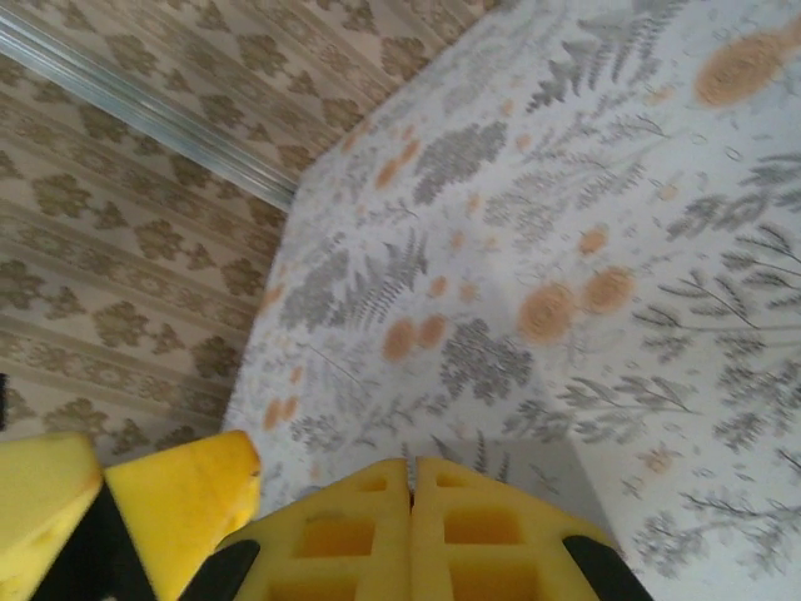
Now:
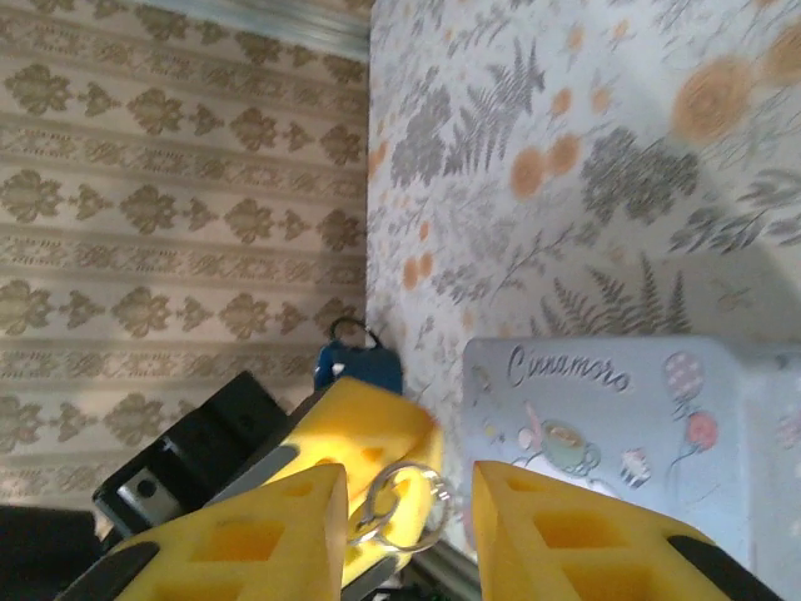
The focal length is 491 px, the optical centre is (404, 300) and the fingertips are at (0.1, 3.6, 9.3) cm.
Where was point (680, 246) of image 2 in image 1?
[510, 429]
